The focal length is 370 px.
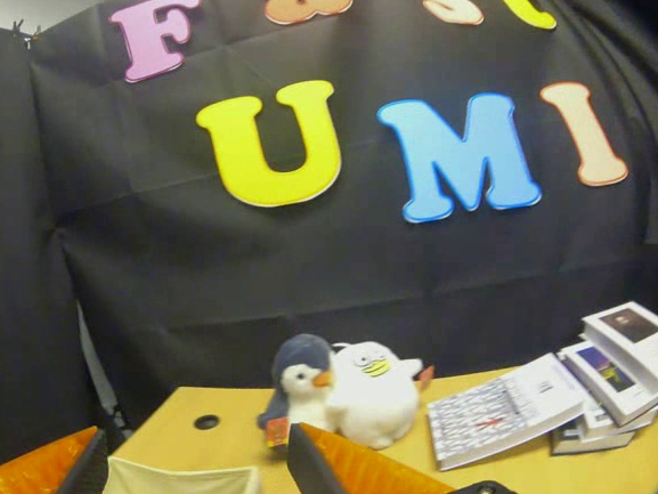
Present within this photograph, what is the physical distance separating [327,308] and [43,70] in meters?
1.24

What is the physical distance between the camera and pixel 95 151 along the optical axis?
2.934ft

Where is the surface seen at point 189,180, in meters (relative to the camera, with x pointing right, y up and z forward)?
(-0.345, 0.202, 0.902)

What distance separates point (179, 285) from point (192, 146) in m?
0.43

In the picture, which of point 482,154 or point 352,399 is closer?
point 352,399

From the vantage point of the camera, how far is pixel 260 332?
919 mm

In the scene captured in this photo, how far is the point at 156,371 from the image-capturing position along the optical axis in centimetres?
95.8

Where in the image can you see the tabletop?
(530, 472)

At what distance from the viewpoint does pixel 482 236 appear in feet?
2.79

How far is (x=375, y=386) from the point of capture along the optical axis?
55.1 cm

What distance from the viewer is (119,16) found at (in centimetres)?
84.3

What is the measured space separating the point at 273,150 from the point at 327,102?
0.20 m

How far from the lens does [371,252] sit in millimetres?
883

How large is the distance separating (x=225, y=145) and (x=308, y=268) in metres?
0.41

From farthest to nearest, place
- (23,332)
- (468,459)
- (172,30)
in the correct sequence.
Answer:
(172,30) → (23,332) → (468,459)

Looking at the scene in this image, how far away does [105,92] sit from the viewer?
34.28 inches

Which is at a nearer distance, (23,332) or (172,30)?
(23,332)

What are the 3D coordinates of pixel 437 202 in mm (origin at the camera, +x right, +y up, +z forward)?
(262, 121, 859)
